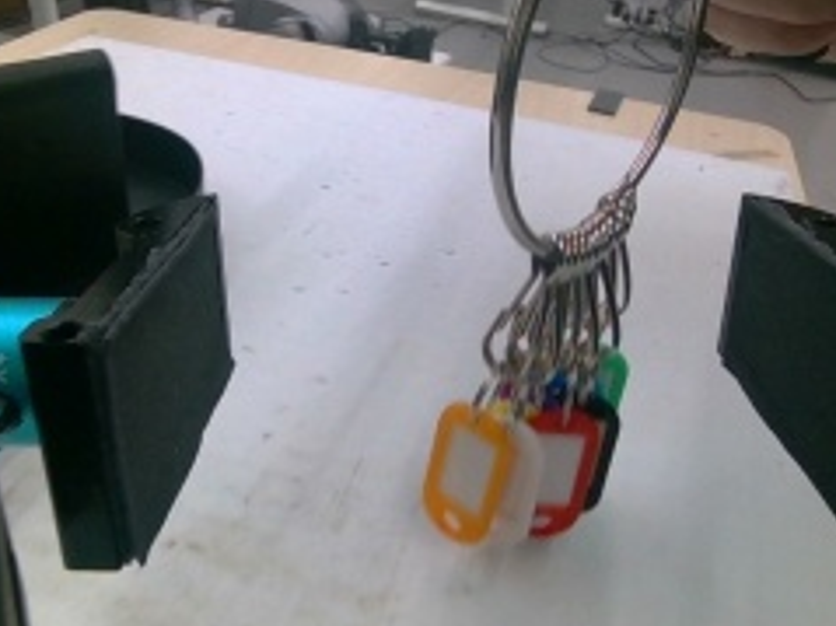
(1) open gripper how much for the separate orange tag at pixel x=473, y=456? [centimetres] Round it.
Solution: About 2 cm, judging by the image.
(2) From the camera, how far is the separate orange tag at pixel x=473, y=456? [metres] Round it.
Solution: It's 0.20 m away.
